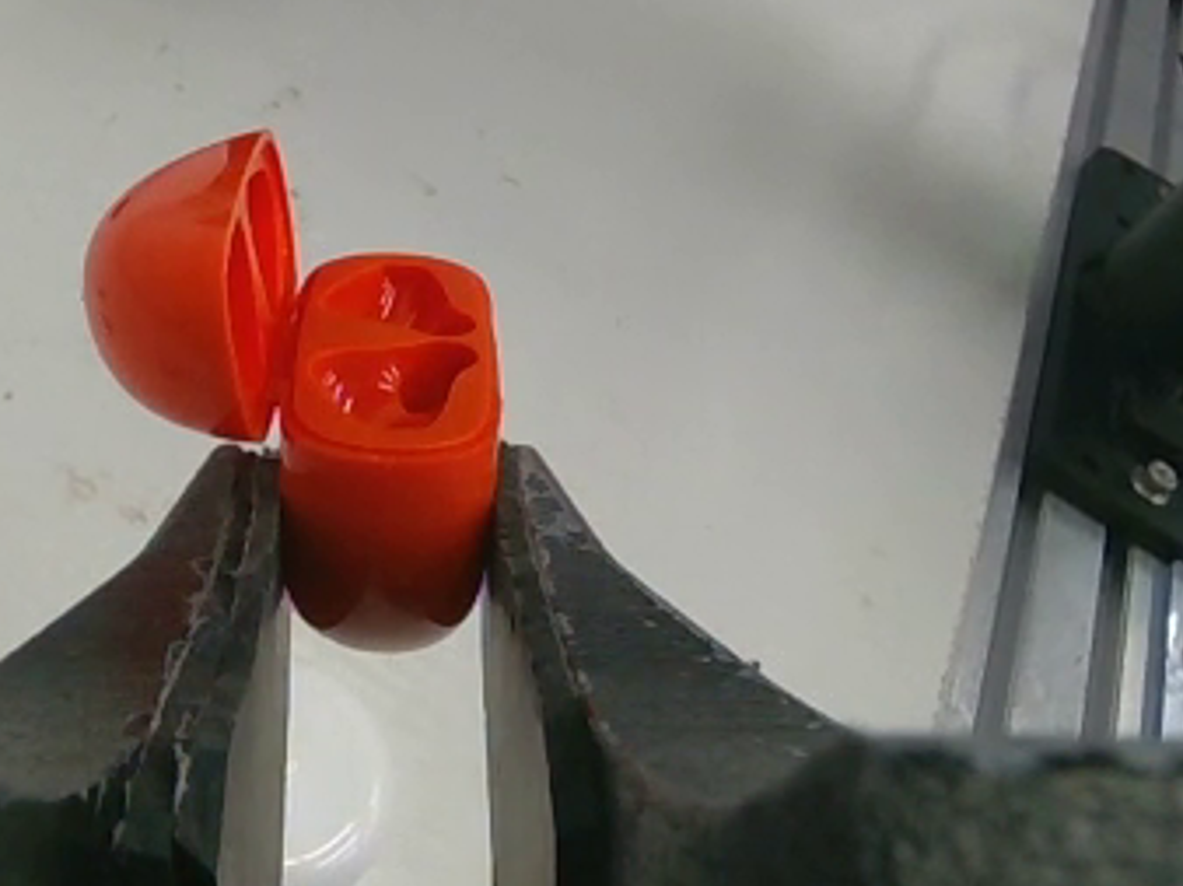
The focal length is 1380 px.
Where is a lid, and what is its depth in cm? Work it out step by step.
Pixel: (194, 257)
Endpoints: (190, 155), (190, 425)
Size in pixels = 425 - 155 = 270 px
Physical size: about 2.6 cm
Depth = focal length * physical size / size in pixels = 1380 * 2.6 / 270 = 13.3 cm
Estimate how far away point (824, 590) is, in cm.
35.4
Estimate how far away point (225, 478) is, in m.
0.13
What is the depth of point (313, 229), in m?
0.38
